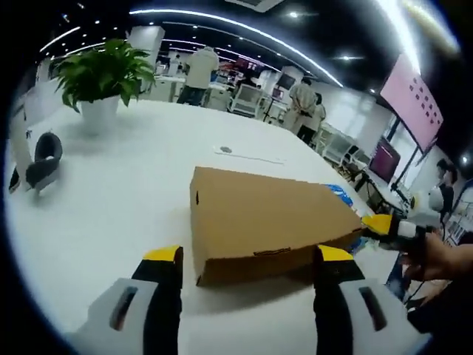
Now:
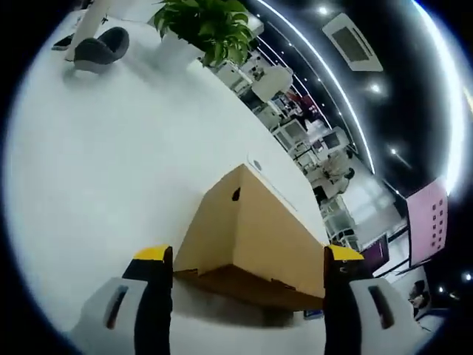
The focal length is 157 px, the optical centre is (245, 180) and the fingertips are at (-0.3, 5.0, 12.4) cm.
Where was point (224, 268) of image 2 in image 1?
[209, 264]
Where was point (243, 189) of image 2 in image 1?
[200, 190]
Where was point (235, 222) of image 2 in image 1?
[203, 221]
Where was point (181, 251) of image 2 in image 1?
[193, 263]
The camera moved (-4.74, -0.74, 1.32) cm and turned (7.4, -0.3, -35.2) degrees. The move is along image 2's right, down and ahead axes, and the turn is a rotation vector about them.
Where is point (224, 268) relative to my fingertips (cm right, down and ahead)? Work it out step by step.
Match in image 1: (209, 264)
Lens distortion: too large to triangulate
Depth ~ 10.2 cm
Right of the camera ~ -1.6 cm
Down from the camera ~ 6.5 cm
Offset = (right, down, depth) - fingertips = (-1.6, 6.5, 10.2) - (-0.3, 5.0, 12.4) = (-1.3, 1.5, -2.2) cm
Between the fingers? maybe
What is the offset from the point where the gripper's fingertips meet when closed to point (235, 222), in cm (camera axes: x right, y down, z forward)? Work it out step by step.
Match in image 1: (203, 221)
Lens distortion: small
With the camera's turn undone = (203, 221) rotated by (-7.4, 0.3, 35.2) degrees = (180, 209)
Shift in x = 180 - 235 = -55 px
Pixels from centre = 180 - 245 = -65 px
Depth = (focal length * move right - pixels from centre * move ahead) / shift = (157 * (-4.74) - (-65) * 1.32) / (-55) = (-744.18 - (-85.8)) / (-55) = -658.38 / (-55) = 12.0 cm
Right of the camera ~ -0.8 cm
Down from the camera ~ 3.4 cm
Offset = (right, down, depth) - fingertips = (-0.8, 3.4, 12.0) - (-0.3, 5.0, 12.4) = (-0.5, -1.6, -0.4) cm
Between the fingers? maybe
